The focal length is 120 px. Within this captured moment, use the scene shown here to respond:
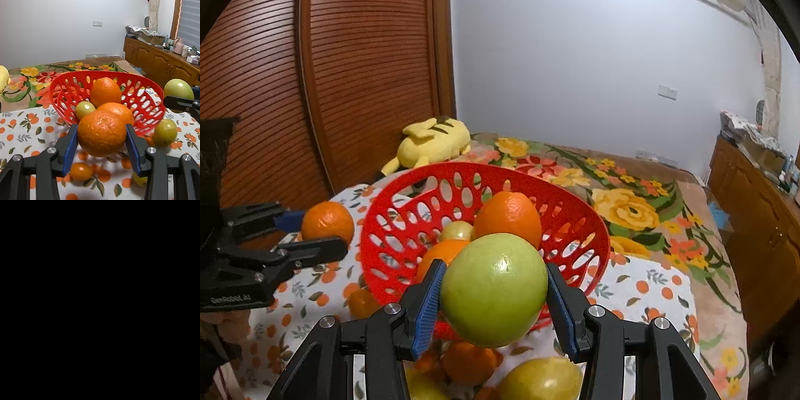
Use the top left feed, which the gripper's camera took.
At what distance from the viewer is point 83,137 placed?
0.099 metres

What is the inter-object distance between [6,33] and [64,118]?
2.095m

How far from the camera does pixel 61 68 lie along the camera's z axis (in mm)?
1198

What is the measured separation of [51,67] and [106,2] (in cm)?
152.0

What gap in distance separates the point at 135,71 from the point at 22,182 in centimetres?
139.8

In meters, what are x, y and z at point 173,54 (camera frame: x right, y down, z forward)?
(0.990, -0.598, 1.350)

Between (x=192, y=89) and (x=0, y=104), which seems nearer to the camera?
(x=192, y=89)

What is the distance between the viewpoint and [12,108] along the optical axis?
0.629 meters

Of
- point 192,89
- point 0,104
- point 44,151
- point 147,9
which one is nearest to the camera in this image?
point 44,151

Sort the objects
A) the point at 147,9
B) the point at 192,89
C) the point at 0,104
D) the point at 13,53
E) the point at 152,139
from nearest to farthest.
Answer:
1. the point at 192,89
2. the point at 152,139
3. the point at 0,104
4. the point at 13,53
5. the point at 147,9

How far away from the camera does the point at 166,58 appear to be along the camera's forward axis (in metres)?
1.400

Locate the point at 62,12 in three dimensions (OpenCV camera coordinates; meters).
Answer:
(-0.594, -1.357, 1.491)

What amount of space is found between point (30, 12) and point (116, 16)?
1.504 meters

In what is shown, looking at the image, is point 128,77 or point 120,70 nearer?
point 128,77

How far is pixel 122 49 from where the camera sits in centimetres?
230.6

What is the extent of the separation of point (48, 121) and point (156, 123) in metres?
0.250

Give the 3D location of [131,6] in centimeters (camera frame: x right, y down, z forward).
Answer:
(59.3, -177.4, 176.3)

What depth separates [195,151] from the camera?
23.7 cm

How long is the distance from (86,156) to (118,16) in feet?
7.633

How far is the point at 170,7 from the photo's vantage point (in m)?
1.366

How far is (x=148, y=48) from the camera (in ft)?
5.478

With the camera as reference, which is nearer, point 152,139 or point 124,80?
point 152,139

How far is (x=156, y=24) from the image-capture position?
67.26 inches
